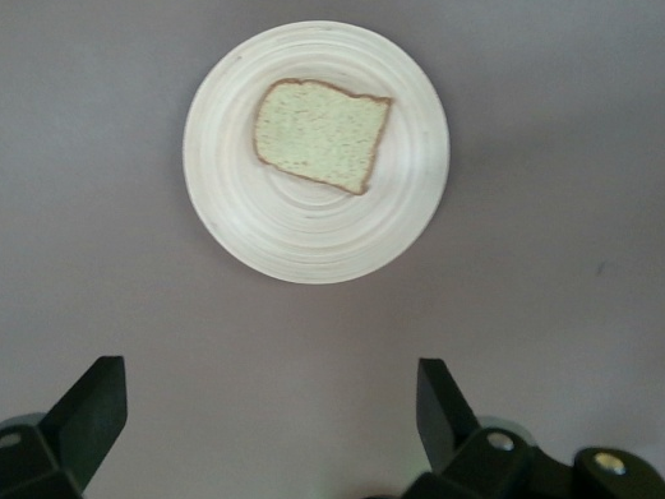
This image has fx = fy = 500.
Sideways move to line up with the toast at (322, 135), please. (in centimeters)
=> Just about 3.2cm to the right.
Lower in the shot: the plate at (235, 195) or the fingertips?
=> In the shot, the fingertips appear lower than the plate at (235, 195).
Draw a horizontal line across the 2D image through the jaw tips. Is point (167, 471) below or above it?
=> Point (167, 471) appears below the jaw tips in the 2D image.
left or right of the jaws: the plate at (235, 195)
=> Left, judging by the image.
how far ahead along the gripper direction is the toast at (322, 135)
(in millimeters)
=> 416mm in the pointing direction.
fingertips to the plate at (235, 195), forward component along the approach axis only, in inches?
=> That'd be 17.0in.
